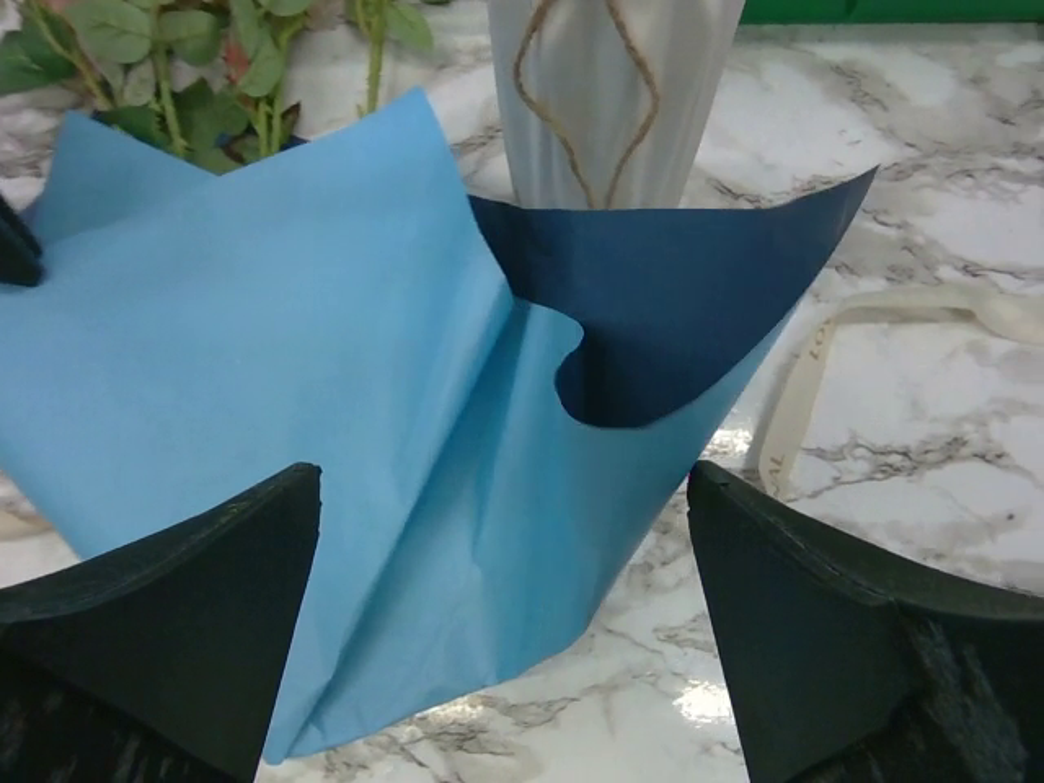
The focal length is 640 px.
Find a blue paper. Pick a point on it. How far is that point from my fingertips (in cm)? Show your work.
Where the fingertips would meet: at (500, 480), depth ≈ 14.9 cm
Blue paper: at (310, 305), depth ≈ 31.1 cm
Ahead = object depth − fingertip depth = 31.1 − 14.9 = 16.2 cm
Right of the fingertips ≈ -9.9 cm
Down from the fingertips ≈ -6.3 cm
Distance = √(ahead² + right² + down²) = √(16.2² + (-9.9)² + (-6.3)²) = 20.0 cm
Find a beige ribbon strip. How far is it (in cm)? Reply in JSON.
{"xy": [1013, 317], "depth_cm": 33.9}
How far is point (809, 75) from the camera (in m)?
0.373
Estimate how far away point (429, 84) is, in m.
0.389
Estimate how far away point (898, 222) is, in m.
0.353
